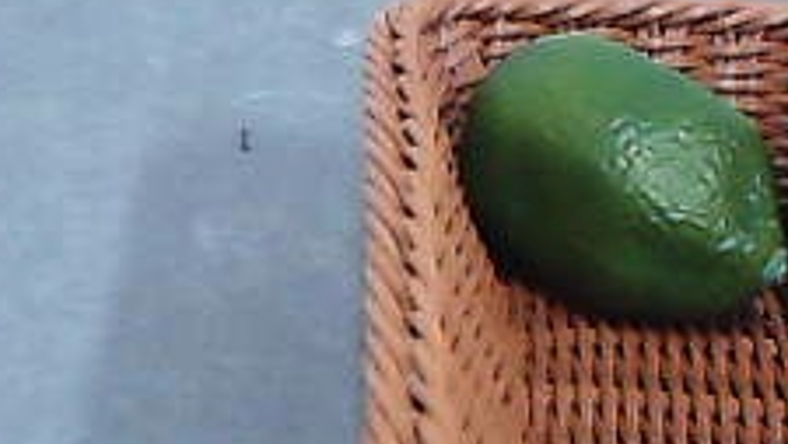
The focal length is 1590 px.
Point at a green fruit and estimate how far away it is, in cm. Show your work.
Location: (614, 176)
Edge pixels: (470, 111), (783, 268)
Span in pixels = sqrt((783 - 470)^2 + (268 - 111)^2) = 350 px
Physical span ≈ 8.0 cm
Depth = focal length * physical span / span in pixels = 1590 * 8.0 / 350 = 36.3 cm
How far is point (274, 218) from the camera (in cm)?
42.7
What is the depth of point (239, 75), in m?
0.504
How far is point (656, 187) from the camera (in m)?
0.345
